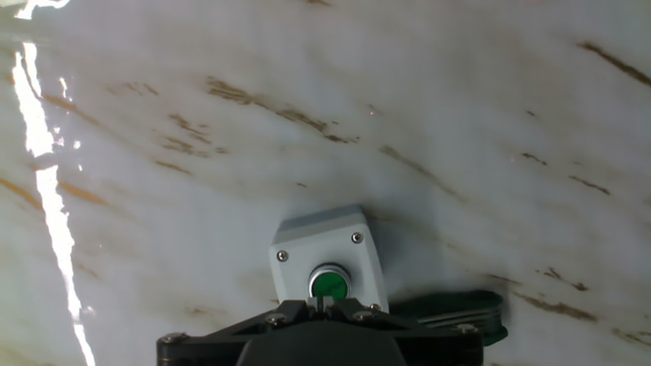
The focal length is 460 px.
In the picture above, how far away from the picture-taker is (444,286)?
37.5 cm

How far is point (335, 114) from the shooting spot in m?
0.357

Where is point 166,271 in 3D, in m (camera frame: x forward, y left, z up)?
(0.371, 0.131, -0.075)

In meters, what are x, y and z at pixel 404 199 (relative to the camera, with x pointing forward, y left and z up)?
(0.366, -0.060, -0.017)

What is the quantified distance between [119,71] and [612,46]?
1.238 feet

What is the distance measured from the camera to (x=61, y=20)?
1.137 feet

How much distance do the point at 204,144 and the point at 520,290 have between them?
27.9 cm

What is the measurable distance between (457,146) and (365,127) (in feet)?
0.241

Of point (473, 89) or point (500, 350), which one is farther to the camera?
point (500, 350)

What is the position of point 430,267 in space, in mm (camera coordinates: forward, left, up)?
(373, -83, -72)

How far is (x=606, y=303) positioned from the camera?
37.9cm

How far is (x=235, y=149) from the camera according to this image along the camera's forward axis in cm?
36.0

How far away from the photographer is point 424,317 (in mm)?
364

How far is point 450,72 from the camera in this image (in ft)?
1.161

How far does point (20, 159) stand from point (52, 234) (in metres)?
0.063

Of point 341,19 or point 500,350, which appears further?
point 500,350

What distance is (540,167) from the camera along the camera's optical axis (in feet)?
1.194

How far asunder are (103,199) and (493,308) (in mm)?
319

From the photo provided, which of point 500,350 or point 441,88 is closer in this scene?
point 441,88

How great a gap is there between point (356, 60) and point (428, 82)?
5.8cm

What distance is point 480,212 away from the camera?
0.368 meters
